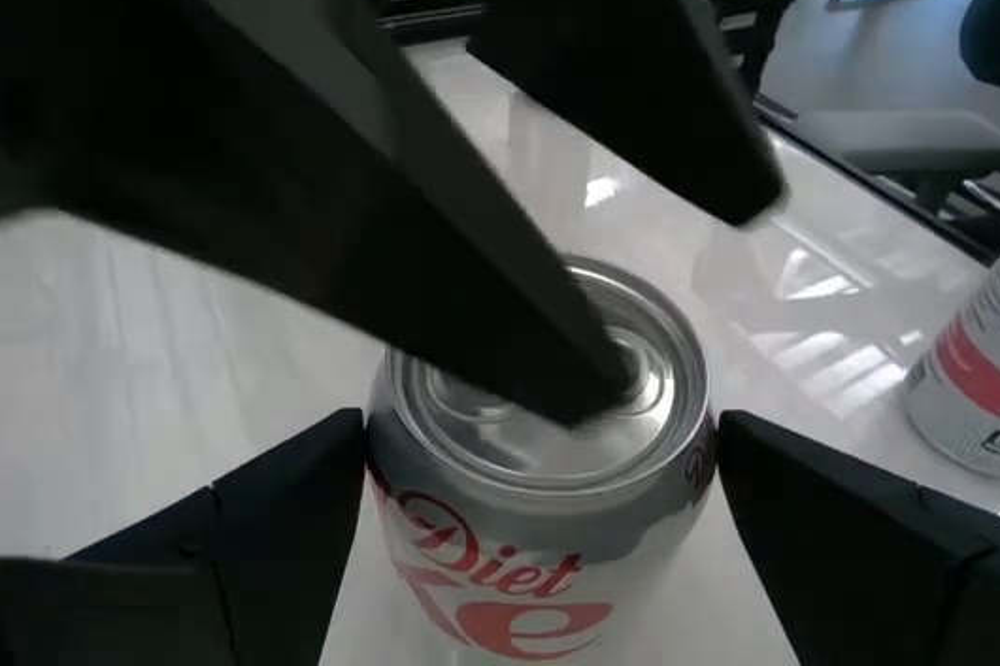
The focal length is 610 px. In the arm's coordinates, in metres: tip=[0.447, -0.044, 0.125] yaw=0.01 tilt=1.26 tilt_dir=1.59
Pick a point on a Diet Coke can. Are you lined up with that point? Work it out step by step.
Diet Coke can: at (542, 514)
Spot straight below the gripper: (543, 440)
Gap right in the image ≈ -0.001 m
Gap up in the image ≈ -0.018 m
Image right, in the arm's axes = (cos(yaw), sin(yaw)) = (cos(0.01), sin(0.01)) = (1.000, 0.010)
Image up, in the arm's axes = (-sin(yaw), cos(yaw)) = (-0.010, 1.000)
Move = gap right · image right + gap up · image up = -0.001 · (1.000, 0.010) + (-0.018) · (-0.010, 1.000) = (-0.001, -0.018) m
Target = tip + move = (0.447, -0.044) + (-0.001, -0.018) = (0.446, -0.062) m
Length of the move = √((-0.001)² + (-0.018)²) = 0.018 m
Lined up (within 0.02 m)? 0.018 < 0.02, so yes
